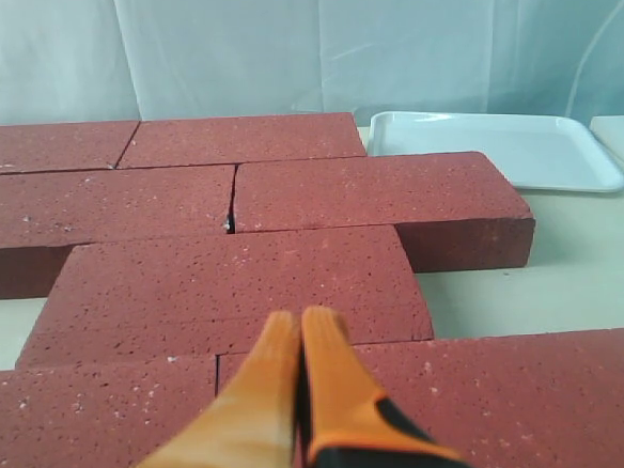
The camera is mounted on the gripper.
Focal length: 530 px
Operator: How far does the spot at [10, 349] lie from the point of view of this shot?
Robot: I'd estimate 374 millimeters.
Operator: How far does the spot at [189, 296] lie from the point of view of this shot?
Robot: I'd estimate 337 millimeters.
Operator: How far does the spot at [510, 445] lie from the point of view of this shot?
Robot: I'd estimate 251 millimeters.
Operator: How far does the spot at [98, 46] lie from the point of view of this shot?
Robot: I'd estimate 671 millimeters.
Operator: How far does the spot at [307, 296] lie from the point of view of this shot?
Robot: I'd estimate 335 millimeters.
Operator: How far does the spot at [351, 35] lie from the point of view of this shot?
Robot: I'd estimate 669 millimeters.
